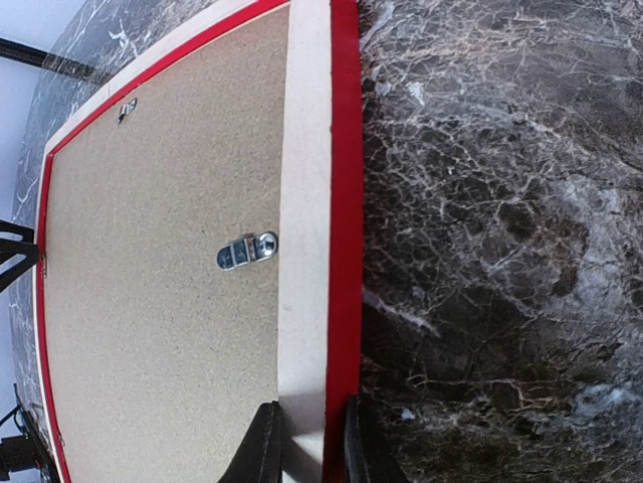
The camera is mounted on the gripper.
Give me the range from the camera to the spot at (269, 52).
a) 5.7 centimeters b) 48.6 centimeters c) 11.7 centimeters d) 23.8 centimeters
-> c)
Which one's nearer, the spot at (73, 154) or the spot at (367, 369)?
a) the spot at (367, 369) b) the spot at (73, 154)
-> a)
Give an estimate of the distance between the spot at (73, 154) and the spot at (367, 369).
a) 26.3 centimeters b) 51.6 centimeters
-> a)
